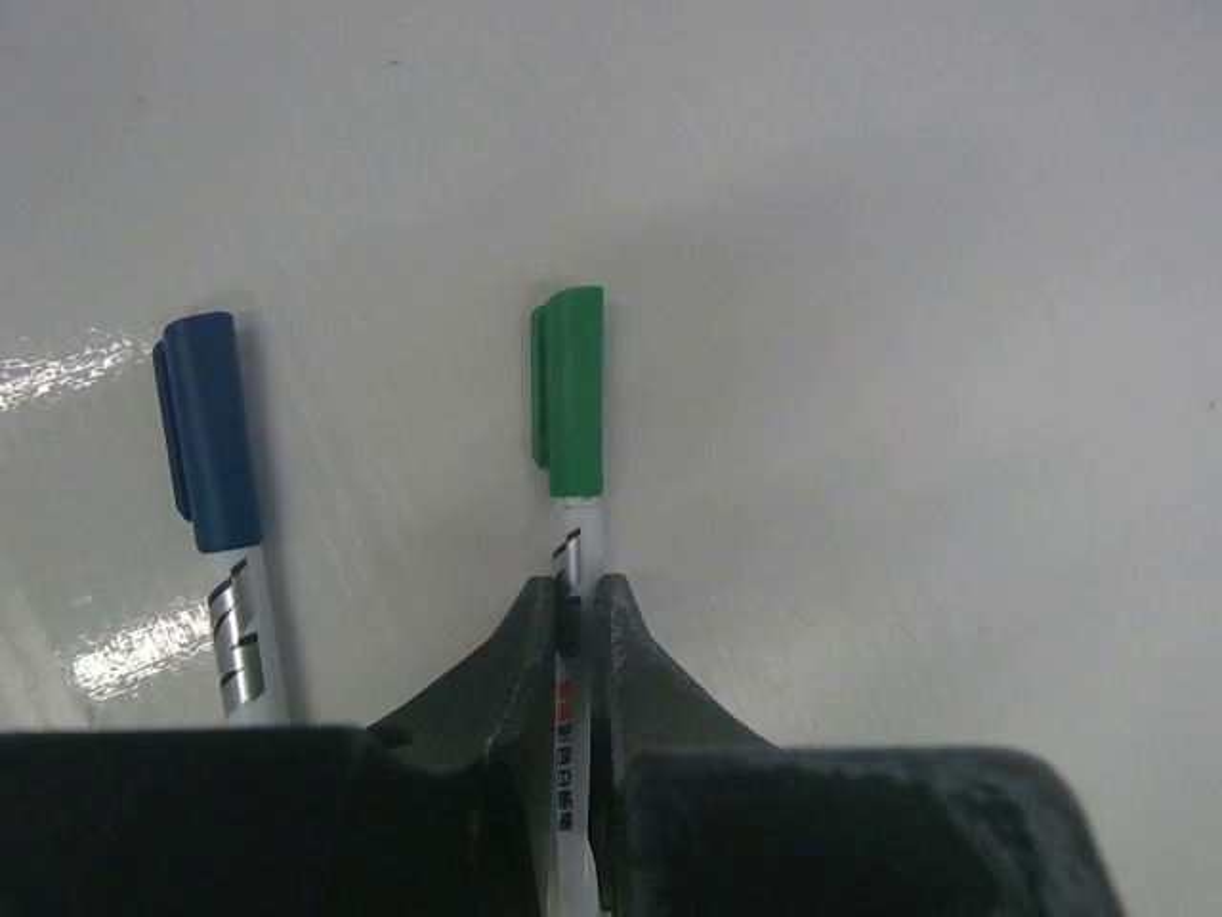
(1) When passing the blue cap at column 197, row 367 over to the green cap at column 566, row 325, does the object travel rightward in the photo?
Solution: yes
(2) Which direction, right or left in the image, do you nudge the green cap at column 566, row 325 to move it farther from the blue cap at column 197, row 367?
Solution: right
